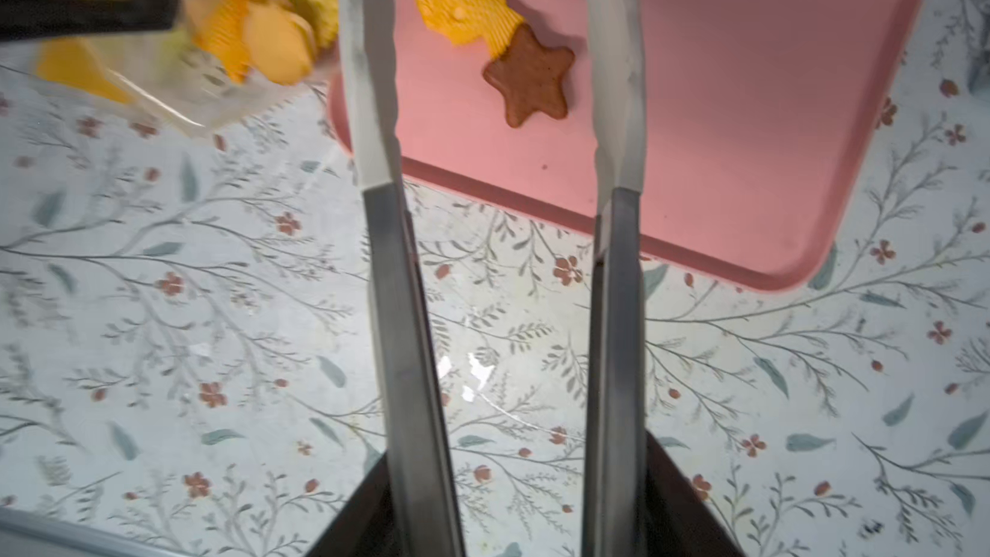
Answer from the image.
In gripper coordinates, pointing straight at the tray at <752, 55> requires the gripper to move up.
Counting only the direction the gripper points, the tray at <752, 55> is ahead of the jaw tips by 19.1 centimetres.
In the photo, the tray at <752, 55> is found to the right of the gripper.
